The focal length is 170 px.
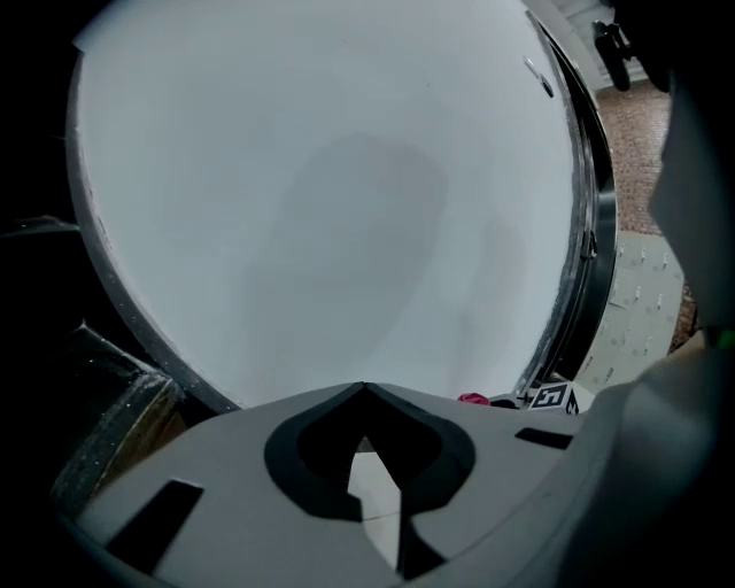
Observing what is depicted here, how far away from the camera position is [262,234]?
17.8cm

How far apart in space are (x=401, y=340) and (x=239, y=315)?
0.750 feet

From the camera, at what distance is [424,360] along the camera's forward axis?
0.925ft

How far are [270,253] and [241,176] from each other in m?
0.102

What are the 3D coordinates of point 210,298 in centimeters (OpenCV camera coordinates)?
(-19.8, 1.0, 17.3)

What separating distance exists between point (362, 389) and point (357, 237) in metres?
0.170

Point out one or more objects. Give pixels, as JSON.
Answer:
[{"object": "cloth", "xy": [473, 397]}]

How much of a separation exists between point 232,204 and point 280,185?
2.45 inches

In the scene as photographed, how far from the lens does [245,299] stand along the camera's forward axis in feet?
0.613

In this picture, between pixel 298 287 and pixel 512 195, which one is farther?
pixel 512 195

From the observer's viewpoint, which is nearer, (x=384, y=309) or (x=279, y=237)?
(x=279, y=237)

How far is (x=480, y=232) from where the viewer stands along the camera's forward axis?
0.257 m

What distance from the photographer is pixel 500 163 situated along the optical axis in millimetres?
240

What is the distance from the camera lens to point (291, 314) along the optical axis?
0.676 ft

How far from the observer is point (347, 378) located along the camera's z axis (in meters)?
0.248

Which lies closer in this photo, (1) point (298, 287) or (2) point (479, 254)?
(1) point (298, 287)

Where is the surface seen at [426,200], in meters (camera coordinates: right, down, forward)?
(0.081, -0.126, 0.221)

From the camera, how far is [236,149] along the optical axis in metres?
0.144
